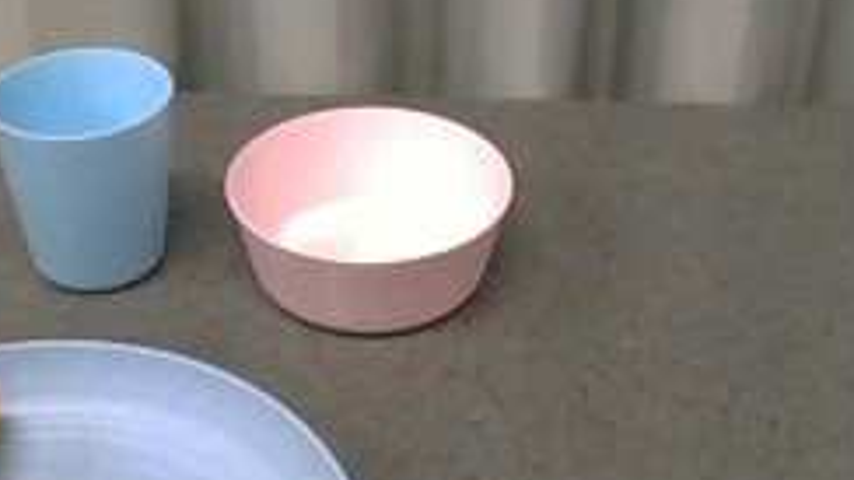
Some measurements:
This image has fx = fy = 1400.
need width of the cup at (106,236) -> 68 mm
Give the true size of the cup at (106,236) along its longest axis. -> 104 mm
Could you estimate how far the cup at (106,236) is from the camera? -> 576 mm
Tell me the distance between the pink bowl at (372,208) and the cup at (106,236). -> 127 mm
